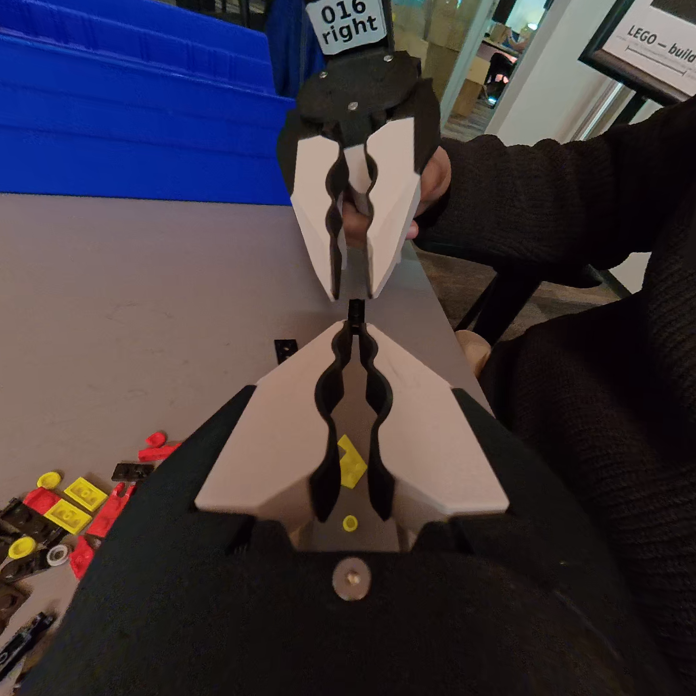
Pixel 476,454 lies at roughly 2.9 in from the camera.
Pixel 61,337 lies at roughly 7.9 in from the camera.
Pixel 498,114 lies at roughly 100.7 in from the camera.
Pixel 34,139 lies at roughly 9.6 in from the camera.
